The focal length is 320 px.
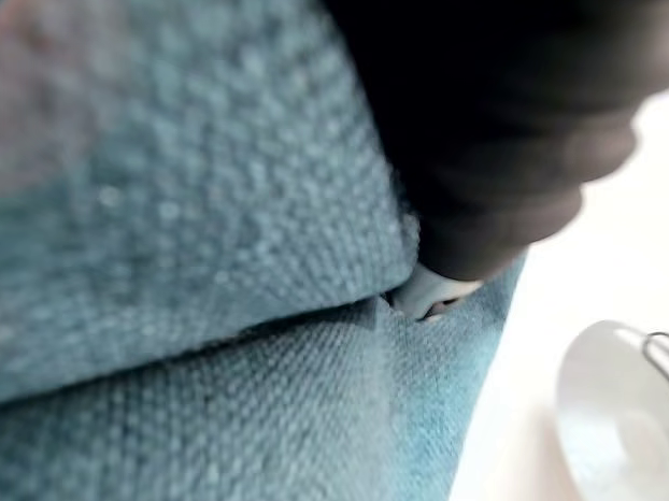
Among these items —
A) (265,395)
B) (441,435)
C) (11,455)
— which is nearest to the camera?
(11,455)

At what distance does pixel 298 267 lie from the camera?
70mm

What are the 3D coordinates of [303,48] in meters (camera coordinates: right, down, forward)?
(-0.004, -0.030, 0.050)

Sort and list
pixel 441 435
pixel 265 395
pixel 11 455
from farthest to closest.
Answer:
pixel 441 435 > pixel 265 395 > pixel 11 455

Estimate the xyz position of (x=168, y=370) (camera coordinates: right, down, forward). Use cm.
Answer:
(-3.5, 2.5, 7.1)

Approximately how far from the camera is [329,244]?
0.070 m

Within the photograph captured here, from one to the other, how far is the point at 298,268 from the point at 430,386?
64mm

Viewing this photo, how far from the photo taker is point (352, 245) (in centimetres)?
7.3

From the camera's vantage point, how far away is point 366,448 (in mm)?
90

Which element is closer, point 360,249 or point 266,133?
point 266,133

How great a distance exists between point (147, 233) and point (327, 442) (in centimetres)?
6.3

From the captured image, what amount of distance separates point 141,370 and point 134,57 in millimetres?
57

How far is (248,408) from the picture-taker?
0.071m

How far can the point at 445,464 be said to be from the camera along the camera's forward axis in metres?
0.104

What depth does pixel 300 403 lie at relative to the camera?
7.7 cm

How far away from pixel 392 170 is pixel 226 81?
36 mm

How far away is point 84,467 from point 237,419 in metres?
0.025

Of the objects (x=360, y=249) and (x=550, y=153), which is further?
(x=360, y=249)

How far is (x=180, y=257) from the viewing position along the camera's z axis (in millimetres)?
58

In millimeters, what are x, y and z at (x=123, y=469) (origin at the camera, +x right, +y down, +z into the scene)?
(-37, 38, 57)

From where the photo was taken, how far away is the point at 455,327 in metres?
0.108

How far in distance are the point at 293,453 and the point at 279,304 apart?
1.31 inches

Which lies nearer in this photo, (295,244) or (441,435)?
(295,244)
